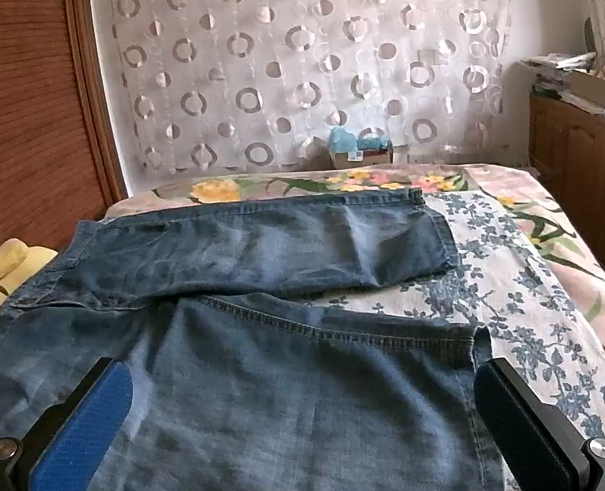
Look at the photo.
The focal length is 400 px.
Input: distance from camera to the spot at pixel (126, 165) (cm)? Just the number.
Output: 237.6
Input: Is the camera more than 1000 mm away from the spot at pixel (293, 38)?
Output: yes
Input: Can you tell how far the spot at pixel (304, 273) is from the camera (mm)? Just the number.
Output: 371
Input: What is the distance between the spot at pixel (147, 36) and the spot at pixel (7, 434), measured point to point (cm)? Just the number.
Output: 233.2
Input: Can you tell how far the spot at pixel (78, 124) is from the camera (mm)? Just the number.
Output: 1250
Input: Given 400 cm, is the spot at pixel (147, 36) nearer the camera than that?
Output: yes
